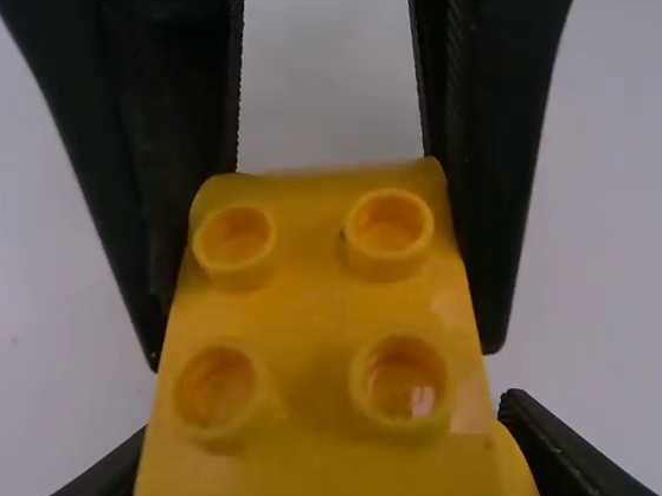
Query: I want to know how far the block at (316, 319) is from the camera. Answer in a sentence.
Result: The block at (316, 319) has a depth from the camera of 5.6 centimeters.
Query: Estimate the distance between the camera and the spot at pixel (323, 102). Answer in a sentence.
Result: The spot at pixel (323, 102) has a depth from the camera of 16.4 centimeters.
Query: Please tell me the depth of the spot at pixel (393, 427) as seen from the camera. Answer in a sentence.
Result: From the lens, the spot at pixel (393, 427) is about 4.7 centimeters away.
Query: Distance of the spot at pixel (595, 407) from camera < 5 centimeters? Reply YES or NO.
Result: NO
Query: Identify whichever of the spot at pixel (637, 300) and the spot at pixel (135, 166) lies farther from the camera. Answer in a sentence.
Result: Of the spot at pixel (637, 300) and the spot at pixel (135, 166), the one farther from the camera is the spot at pixel (637, 300).
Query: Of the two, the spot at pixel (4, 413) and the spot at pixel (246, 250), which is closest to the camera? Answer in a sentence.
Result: Comparing how far the spot at pixel (4, 413) and the spot at pixel (246, 250) are from the camera, the nearer is the spot at pixel (246, 250).
